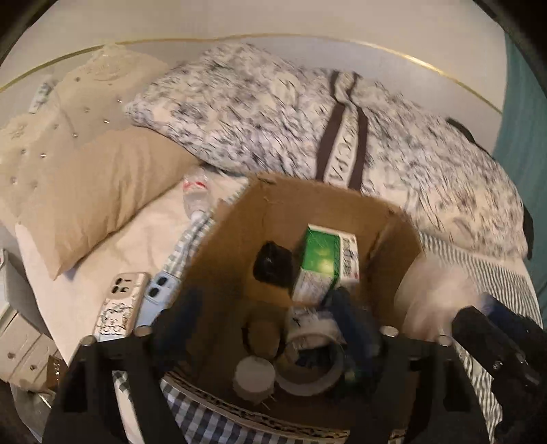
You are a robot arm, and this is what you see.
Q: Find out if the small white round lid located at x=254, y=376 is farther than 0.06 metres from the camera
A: yes
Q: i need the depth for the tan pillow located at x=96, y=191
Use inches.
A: approximately 12.7 inches
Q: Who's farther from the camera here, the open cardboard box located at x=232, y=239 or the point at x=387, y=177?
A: the point at x=387, y=177
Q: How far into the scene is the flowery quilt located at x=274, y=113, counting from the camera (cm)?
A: approximately 47.5 centimetres
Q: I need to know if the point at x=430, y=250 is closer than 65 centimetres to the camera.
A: yes
